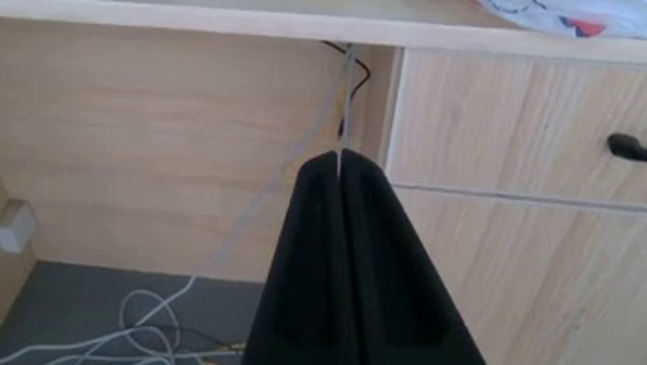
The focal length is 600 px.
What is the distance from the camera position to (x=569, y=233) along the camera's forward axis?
1.777 feet

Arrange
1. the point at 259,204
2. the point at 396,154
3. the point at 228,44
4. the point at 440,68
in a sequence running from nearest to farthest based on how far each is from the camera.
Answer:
the point at 440,68, the point at 396,154, the point at 228,44, the point at 259,204

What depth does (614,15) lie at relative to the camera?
37.0 cm

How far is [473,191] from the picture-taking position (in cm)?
51.9

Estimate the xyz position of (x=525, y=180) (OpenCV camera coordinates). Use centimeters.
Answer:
(16.4, -0.1, 50.6)

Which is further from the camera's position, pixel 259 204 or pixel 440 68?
pixel 259 204

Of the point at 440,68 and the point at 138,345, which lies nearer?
the point at 440,68

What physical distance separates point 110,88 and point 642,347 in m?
0.877

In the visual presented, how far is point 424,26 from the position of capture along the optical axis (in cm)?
41.9

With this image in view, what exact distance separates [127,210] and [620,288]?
3.189ft

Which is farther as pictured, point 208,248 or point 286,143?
point 208,248

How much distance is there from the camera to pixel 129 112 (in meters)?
1.097

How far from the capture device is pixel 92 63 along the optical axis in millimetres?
1035

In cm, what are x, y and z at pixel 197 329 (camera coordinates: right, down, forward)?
(-26.7, 31.7, 131.1)

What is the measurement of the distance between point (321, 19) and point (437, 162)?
0.503ft

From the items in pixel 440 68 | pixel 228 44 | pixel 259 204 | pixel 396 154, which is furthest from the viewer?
pixel 259 204

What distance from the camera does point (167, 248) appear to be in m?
1.351

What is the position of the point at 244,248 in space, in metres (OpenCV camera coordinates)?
(-0.165, 0.144, 1.324)

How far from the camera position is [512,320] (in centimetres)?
63.1

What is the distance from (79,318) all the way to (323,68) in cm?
78.1

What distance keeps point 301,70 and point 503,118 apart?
1.910 ft

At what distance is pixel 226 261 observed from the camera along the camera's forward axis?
1362 mm

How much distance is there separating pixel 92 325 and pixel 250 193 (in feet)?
1.530
